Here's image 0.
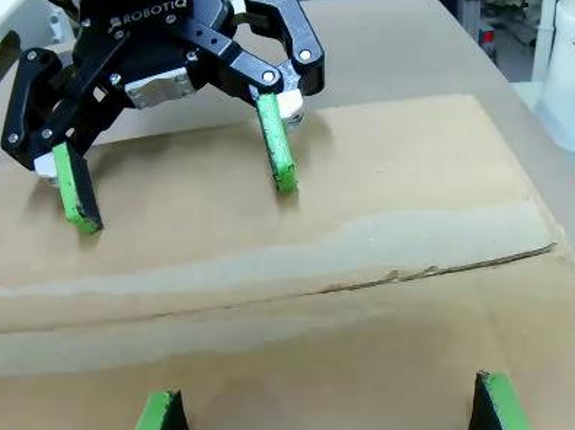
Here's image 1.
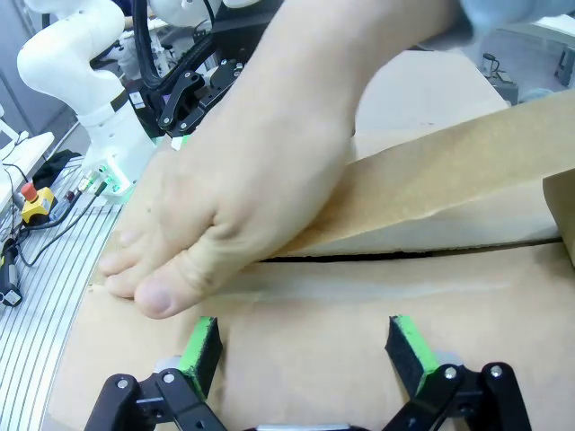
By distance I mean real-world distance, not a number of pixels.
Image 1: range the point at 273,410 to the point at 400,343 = 6 centimetres
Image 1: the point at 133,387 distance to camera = 9 centimetres
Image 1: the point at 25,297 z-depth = 50 centimetres
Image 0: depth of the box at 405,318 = 18 centimetres
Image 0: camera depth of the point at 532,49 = 225 centimetres
